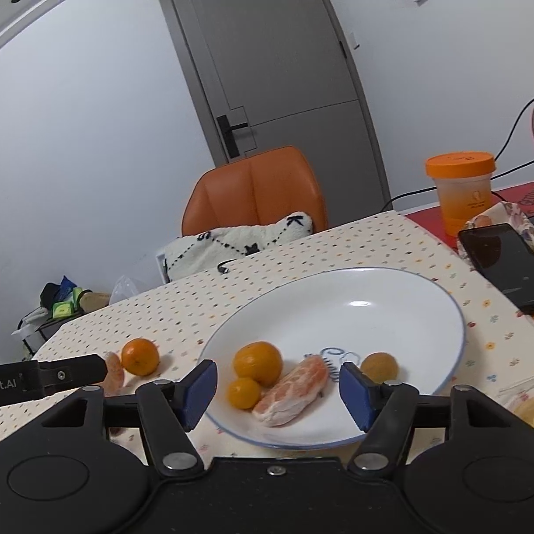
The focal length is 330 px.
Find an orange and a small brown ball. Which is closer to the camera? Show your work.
Orange: at (258, 360), depth ≈ 24.4 cm
Small brown ball: at (380, 368), depth ≈ 21.0 cm
Depths: 21.0 < 24.4
Answer: small brown ball
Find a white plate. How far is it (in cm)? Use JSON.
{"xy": [346, 314], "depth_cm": 30.3}
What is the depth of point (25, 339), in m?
1.74
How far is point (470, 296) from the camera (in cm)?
26.6
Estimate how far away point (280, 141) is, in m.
1.62
